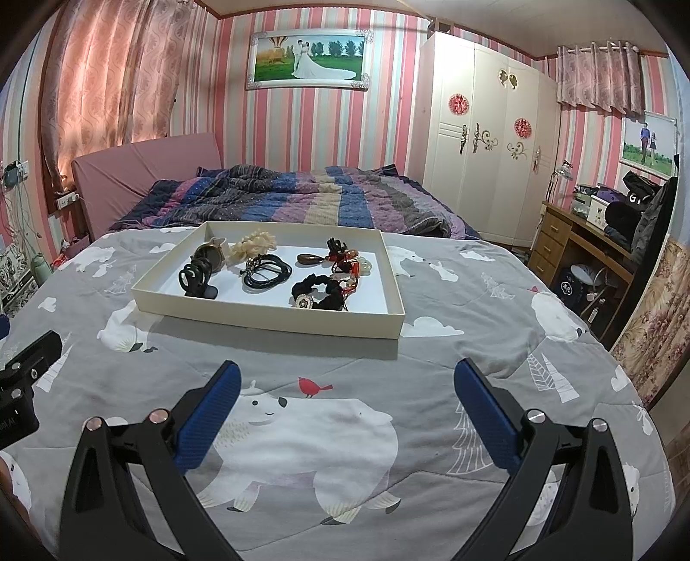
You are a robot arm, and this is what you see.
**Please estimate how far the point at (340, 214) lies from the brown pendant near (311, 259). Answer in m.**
0.942 m.

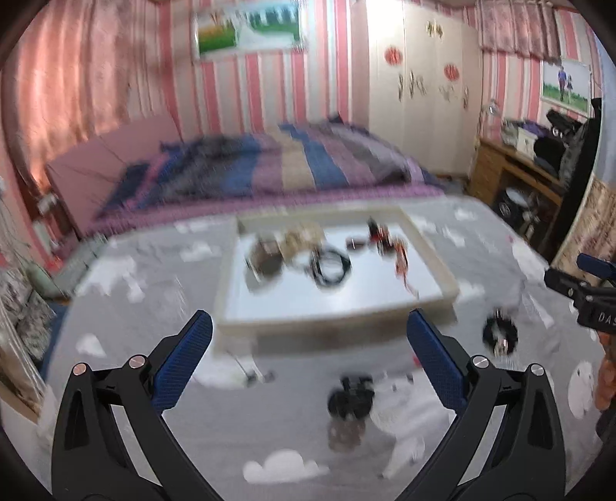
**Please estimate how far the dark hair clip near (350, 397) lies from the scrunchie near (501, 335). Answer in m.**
0.252 m.

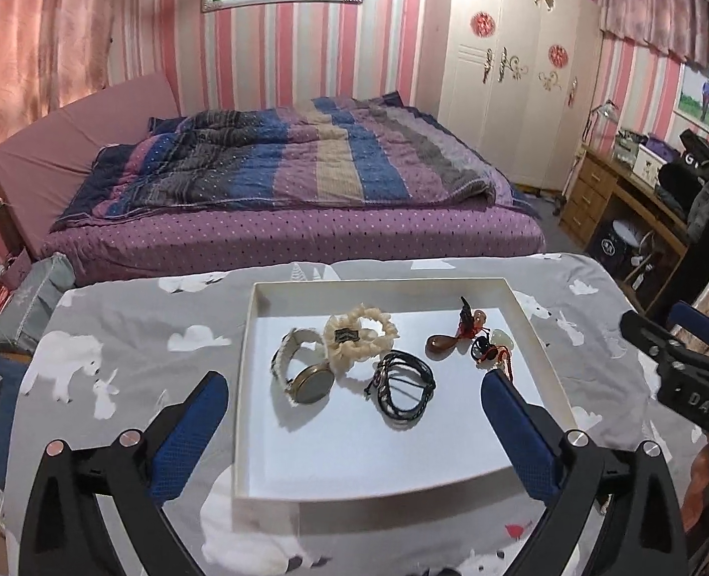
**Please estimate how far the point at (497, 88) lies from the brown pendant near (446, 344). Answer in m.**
2.453 m.

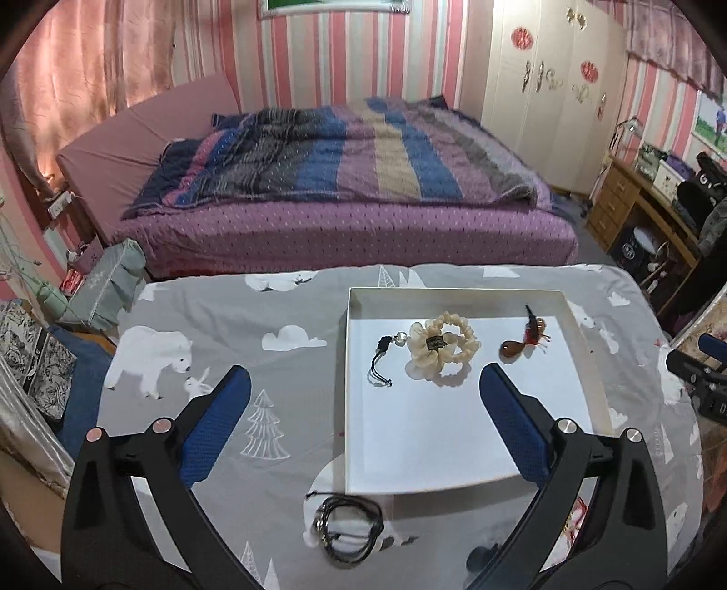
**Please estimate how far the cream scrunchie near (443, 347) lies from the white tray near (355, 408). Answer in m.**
0.123 m.

